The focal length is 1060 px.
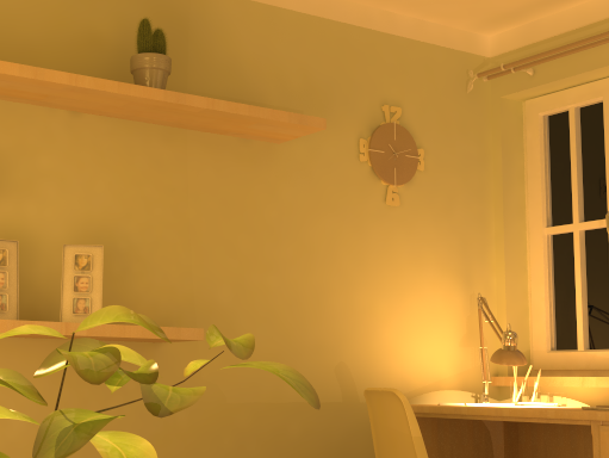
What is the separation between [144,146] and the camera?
3827 millimetres

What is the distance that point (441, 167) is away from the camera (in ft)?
15.5

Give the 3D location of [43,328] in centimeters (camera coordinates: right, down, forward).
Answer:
(-16, 6, 65)

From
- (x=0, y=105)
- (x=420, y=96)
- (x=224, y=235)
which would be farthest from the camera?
(x=420, y=96)

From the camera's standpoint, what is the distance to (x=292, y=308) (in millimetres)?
4144

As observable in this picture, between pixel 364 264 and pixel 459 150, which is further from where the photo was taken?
pixel 459 150

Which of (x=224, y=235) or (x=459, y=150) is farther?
(x=459, y=150)

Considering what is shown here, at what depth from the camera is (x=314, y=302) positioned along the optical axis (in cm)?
421

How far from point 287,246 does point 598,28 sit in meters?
1.60

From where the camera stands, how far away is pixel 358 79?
4.49 meters

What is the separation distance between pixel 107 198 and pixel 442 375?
1714 mm

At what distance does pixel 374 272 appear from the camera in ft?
14.5

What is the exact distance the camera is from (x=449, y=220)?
471 centimetres

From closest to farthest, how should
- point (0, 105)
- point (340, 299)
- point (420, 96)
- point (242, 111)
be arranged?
point (0, 105) < point (242, 111) < point (340, 299) < point (420, 96)

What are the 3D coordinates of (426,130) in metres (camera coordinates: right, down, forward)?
(0.53, -0.43, 4.69)

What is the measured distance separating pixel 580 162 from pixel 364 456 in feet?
5.24

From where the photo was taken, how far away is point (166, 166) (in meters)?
3.87

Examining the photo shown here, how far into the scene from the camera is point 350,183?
4398 millimetres

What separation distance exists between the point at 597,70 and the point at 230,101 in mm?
1697

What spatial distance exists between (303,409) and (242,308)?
0.48 metres

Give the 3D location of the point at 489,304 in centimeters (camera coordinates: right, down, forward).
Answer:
(82, 34, 480)

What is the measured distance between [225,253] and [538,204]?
5.28ft

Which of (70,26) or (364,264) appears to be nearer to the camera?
(70,26)
